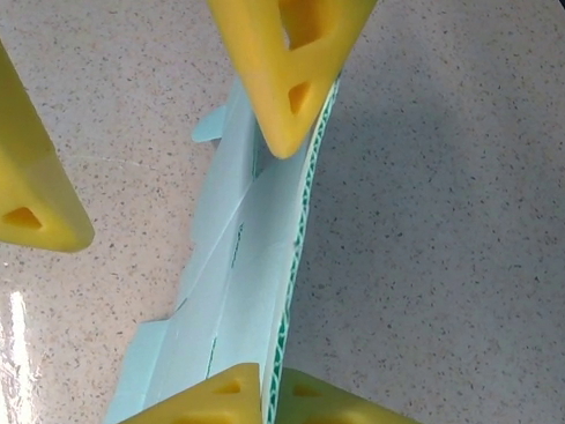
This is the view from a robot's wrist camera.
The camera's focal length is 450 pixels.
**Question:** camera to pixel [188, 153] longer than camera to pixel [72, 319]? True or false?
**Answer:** True

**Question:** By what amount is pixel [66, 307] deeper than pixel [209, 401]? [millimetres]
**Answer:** 279

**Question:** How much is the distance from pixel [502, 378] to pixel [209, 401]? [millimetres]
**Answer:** 356

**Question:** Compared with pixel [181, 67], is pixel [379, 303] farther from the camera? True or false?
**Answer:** False

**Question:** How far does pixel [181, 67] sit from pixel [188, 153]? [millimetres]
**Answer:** 95

